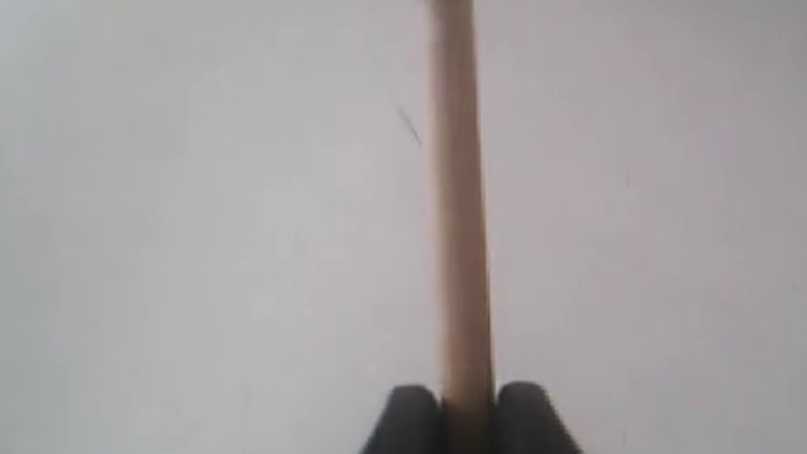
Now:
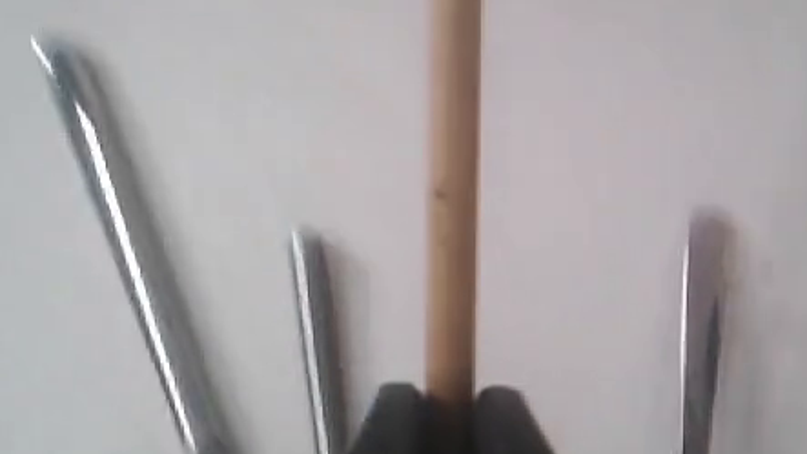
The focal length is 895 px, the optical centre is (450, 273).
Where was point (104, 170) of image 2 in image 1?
hidden
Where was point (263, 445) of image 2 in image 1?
out of view
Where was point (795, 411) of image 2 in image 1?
out of view
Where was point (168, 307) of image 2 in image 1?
out of view
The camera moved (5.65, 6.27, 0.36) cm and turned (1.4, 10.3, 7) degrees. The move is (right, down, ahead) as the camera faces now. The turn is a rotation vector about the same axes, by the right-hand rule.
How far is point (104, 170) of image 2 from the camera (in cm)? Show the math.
In image 1: hidden, so can't triangulate
Depth ≈ 24.4 cm
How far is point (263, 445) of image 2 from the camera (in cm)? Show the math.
In image 1: out of view, so can't triangulate
Depth ≈ 23.0 cm
